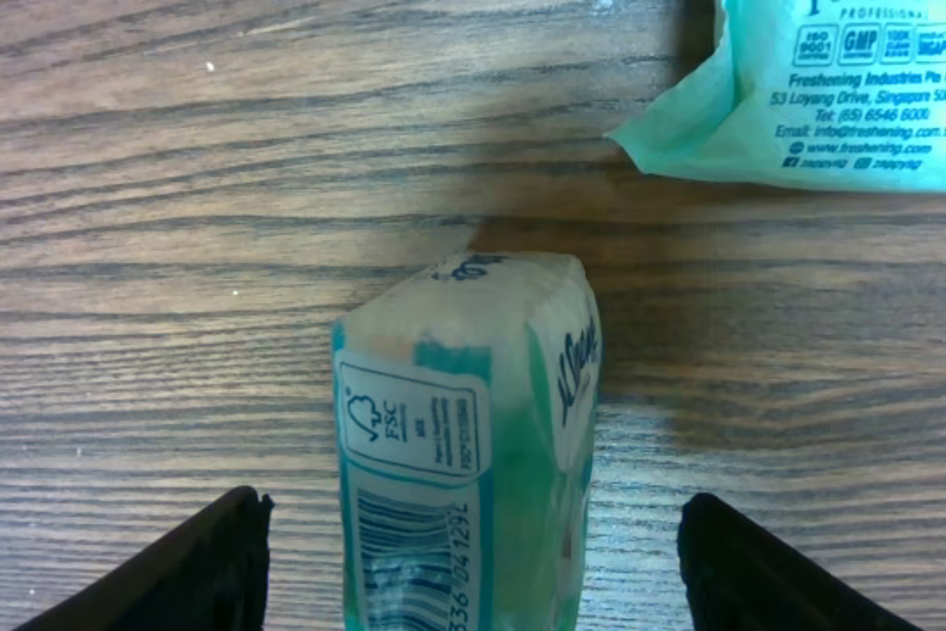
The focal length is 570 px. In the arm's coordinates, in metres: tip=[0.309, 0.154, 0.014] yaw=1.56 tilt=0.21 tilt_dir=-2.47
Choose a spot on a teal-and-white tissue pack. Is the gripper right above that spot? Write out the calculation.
Teal-and-white tissue pack: pixel (458, 404)
Where the gripper would land: (504, 451)
Offset right in the picture ≈ 0.000 m
Offset up in the picture ≈ 0.033 m
Picture right, in the arm's axes = (cos(yaw), sin(yaw)) = (cos(1.56), sin(1.56)) = (0.011, 1.000)
Picture up, in the arm's axes = (-sin(yaw), cos(yaw)) = (-1.000, 0.011)
Move = offset right * picture right + offset up * picture up = 0.000 * (0.011, 1.000) + 0.033 * (-1.000, 0.011) = (-0.033, 0.000) m
New position = tip + move = (0.309, 0.154) + (-0.033, 0.000) = (0.276, 0.154) m
Distance to move = sqrt((-0.033)^2 + 0.000^2) = 0.033 m
Lined up (within 0.02 m)? 0.033 >= 0.02, so no
